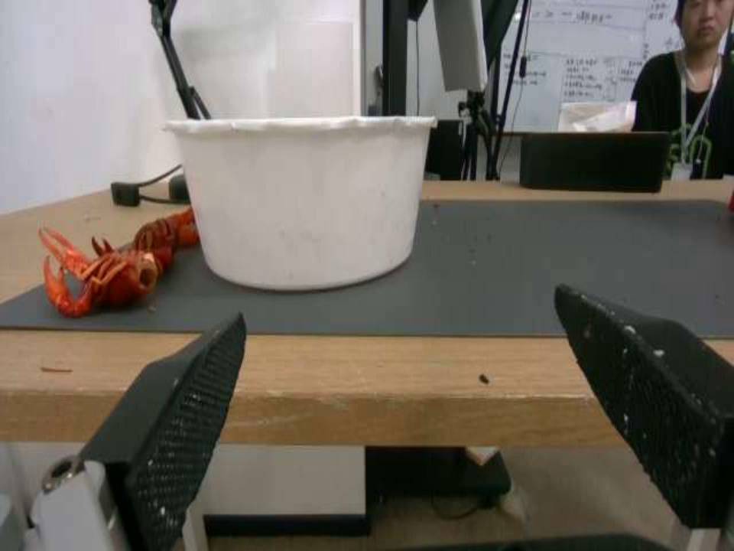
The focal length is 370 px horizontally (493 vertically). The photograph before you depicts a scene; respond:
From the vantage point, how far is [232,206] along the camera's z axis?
0.820 ft

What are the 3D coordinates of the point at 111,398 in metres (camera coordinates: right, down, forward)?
(-0.122, 0.042, 0.177)

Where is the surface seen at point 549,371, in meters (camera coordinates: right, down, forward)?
(0.090, 0.034, 0.183)

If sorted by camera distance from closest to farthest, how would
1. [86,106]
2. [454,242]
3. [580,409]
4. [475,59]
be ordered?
[580,409] < [454,242] < [86,106] < [475,59]

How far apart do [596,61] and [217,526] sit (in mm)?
2795

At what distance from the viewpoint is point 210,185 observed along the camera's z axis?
0.828 feet

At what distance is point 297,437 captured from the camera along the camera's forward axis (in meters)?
0.177

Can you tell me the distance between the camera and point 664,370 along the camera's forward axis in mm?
74

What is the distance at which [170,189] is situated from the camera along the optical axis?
61.8 centimetres

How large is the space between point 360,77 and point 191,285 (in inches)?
21.14

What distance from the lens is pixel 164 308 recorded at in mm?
254

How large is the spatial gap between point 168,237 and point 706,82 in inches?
86.34

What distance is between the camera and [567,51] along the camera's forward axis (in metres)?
2.359

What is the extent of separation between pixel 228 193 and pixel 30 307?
152mm

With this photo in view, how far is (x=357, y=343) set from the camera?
0.211 metres

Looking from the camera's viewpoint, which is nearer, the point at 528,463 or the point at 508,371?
the point at 508,371

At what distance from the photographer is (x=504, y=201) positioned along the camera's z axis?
58.0 cm

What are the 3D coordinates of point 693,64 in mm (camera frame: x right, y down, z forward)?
(1424, -702, 1609)

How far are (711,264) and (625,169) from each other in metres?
0.393

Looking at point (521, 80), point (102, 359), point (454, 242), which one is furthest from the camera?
point (521, 80)

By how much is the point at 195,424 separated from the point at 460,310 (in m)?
0.187

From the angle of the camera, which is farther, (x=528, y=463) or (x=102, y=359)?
(x=528, y=463)
